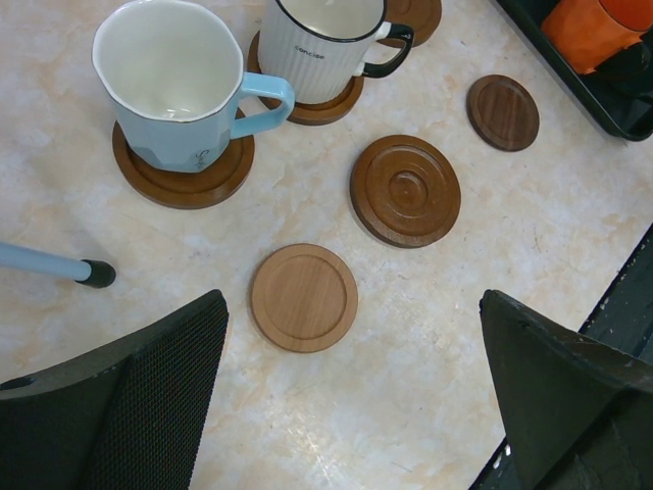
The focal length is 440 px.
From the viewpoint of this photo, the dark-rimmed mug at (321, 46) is 12.5 in away.
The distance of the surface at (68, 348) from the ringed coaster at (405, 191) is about 11.8 in.
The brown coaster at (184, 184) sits 14.1 in from the camera.
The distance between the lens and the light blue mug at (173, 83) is 13.2 in.
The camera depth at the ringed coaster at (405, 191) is 16.2 in.
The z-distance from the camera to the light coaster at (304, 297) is 14.4 in.
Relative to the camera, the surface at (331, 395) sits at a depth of 14.1 in.
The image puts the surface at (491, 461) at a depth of 14.9 in.
